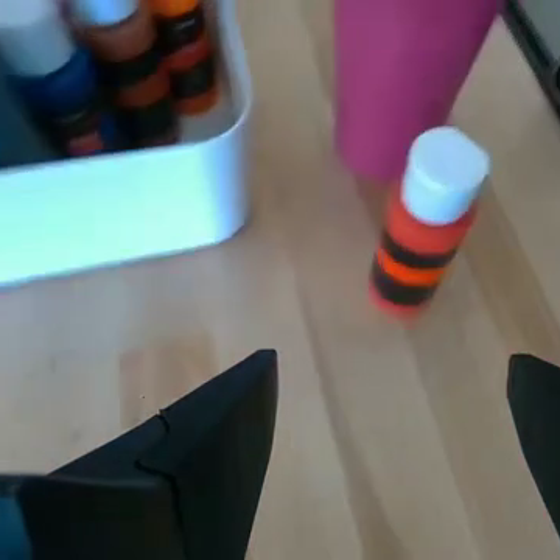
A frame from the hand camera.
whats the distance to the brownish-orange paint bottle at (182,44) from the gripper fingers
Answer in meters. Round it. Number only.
0.22
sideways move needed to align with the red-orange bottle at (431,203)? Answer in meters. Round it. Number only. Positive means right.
0.02
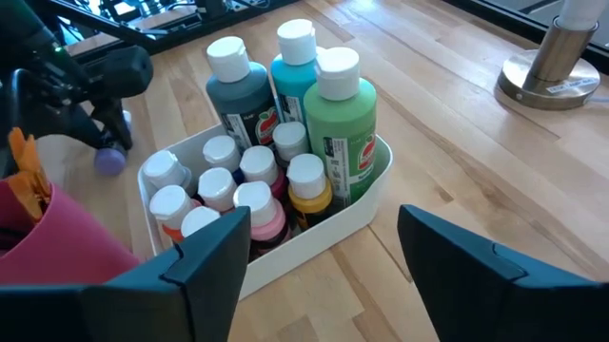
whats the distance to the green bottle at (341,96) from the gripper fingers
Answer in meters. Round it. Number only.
0.11
